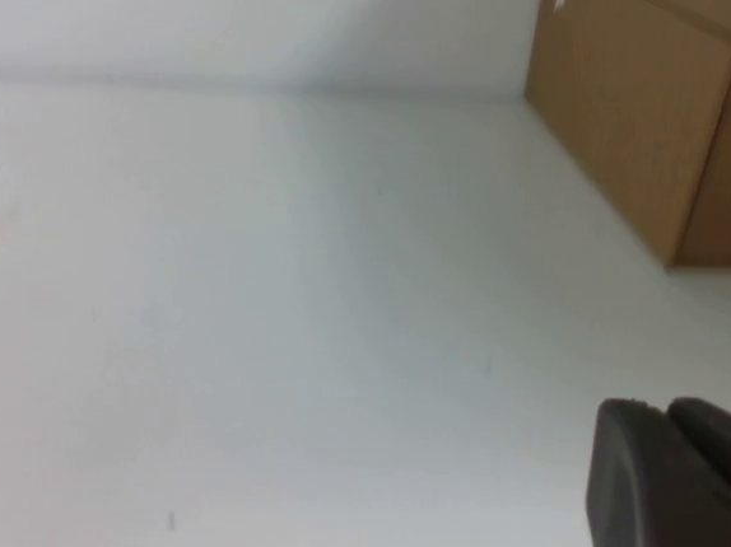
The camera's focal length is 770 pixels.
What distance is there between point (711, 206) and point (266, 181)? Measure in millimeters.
approx. 290 millimeters
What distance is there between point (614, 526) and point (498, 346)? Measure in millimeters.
approx. 300 millimeters
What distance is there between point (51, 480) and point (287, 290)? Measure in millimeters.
approx. 164 millimeters
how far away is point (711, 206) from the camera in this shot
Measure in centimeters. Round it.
approx. 43 centimeters
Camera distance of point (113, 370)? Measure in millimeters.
approx. 365 millimeters
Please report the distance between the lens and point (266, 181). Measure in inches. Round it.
approx. 22 inches
